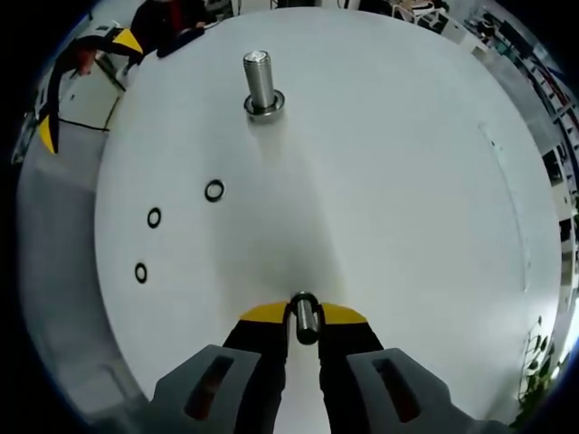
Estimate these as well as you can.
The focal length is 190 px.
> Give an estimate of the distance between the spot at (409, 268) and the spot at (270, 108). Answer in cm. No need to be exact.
approximately 17 centimeters
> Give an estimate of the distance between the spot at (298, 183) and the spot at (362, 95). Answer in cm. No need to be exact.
approximately 13 centimeters
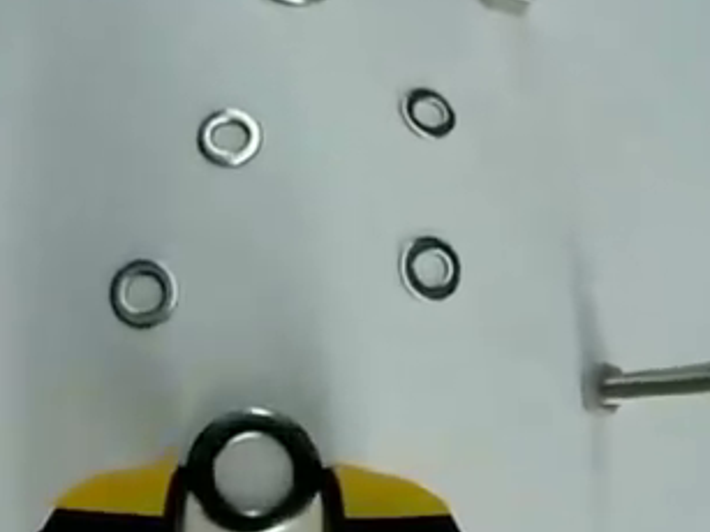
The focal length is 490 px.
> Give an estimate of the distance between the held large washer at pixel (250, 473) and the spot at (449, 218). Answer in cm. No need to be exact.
approximately 9 centimeters
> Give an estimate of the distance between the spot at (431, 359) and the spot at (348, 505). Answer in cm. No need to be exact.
approximately 5 centimeters
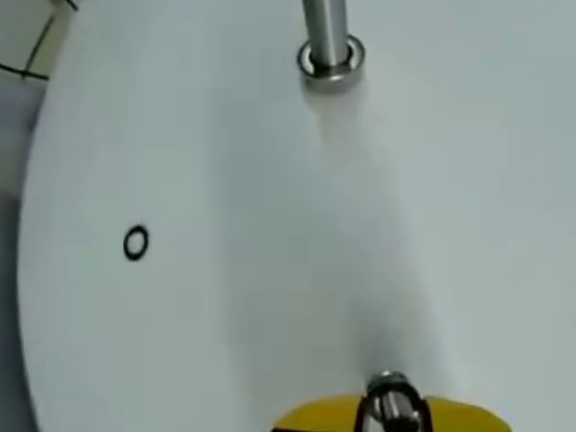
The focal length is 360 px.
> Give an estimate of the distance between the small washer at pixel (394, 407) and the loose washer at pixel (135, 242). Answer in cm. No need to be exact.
approximately 15 centimeters
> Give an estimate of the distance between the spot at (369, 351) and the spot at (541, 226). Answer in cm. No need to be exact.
approximately 10 centimeters
